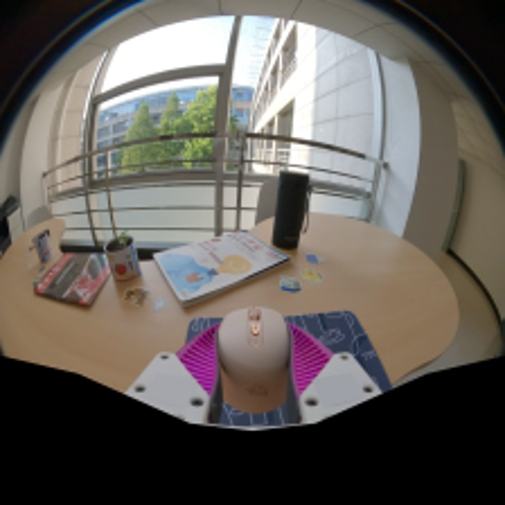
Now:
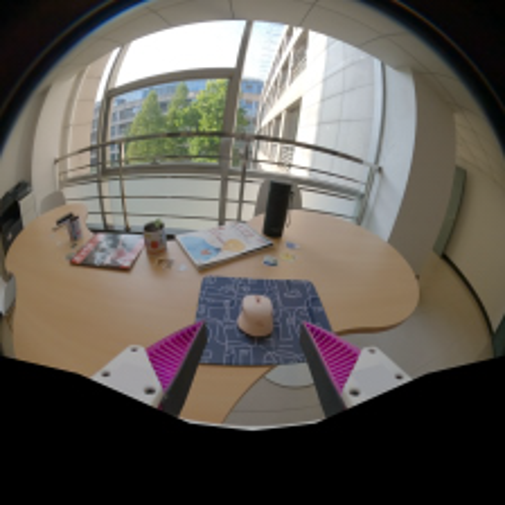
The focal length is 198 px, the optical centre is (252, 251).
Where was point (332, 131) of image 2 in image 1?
[329, 130]
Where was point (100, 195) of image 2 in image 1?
[88, 208]
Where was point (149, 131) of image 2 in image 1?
[136, 137]
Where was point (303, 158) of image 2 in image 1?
[300, 158]
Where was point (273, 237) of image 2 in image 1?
[288, 249]
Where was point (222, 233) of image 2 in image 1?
[217, 247]
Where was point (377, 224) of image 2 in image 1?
[388, 224]
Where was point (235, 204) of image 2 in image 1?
[233, 211]
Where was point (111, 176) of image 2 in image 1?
[99, 188]
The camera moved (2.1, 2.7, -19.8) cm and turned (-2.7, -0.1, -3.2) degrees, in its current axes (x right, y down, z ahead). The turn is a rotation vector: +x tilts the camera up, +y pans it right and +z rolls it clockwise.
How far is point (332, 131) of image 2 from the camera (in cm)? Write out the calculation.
Match in image 1: (329, 130)
Lens distortion: too large to triangulate
Estimated depth ≈ 231.9 cm
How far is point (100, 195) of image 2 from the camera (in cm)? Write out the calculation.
Match in image 1: (88, 208)
Lens distortion: too large to triangulate
Estimated depth ≈ 173.9 cm
